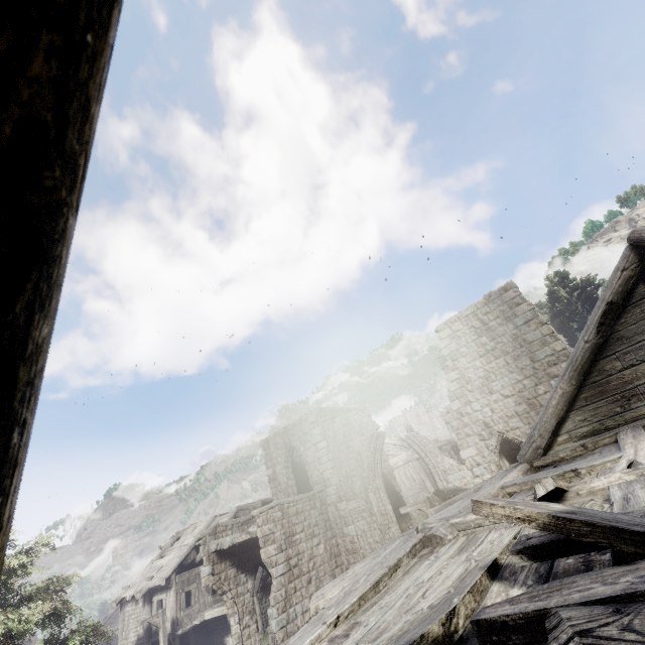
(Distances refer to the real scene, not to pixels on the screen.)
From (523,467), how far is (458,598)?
610cm

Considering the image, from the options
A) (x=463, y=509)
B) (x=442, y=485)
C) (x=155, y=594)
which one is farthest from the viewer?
(x=155, y=594)

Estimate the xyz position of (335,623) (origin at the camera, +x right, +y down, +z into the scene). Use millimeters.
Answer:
(104, 2480, 2658)

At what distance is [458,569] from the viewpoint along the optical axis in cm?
271

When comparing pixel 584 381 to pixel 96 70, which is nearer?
pixel 96 70

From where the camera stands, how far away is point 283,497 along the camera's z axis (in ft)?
68.9

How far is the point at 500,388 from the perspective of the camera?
47.5 ft

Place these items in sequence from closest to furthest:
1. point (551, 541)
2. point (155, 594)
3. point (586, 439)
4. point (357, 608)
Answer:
1. point (551, 541)
2. point (357, 608)
3. point (586, 439)
4. point (155, 594)

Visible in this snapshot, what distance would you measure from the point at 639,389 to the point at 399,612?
7022mm

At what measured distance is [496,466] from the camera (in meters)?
14.0

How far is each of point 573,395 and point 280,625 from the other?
47.7 ft

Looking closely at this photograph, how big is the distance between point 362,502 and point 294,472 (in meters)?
7.38

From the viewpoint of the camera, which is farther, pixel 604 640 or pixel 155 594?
pixel 155 594

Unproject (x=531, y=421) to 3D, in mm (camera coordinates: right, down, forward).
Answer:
(8754, 4155, 13500)

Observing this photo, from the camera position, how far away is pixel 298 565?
50.6ft

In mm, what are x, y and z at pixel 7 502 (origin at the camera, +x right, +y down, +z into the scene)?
(-510, 291, 522)

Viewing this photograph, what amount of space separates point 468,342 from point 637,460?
12546mm

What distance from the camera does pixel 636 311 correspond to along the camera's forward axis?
661cm

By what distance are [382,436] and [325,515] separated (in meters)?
5.46

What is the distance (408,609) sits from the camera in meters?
2.41

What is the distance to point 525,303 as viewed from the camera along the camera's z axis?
1444 centimetres

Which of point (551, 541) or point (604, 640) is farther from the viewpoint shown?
point (551, 541)

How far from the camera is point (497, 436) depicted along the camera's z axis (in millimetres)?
14164
